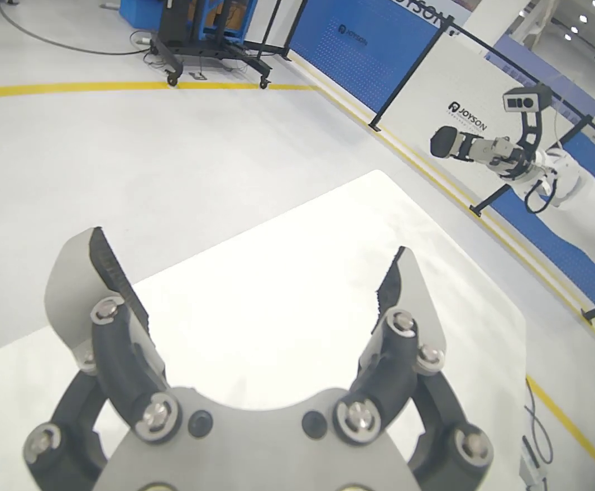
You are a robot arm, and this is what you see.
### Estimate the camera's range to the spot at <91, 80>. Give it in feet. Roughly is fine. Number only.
5

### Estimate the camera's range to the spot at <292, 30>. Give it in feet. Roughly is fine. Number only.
11

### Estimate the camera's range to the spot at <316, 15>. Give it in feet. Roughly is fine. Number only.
10

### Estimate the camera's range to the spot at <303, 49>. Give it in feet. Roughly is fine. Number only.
11

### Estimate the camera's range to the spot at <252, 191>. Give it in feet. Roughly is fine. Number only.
5

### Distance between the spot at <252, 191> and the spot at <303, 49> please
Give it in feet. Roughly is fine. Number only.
9

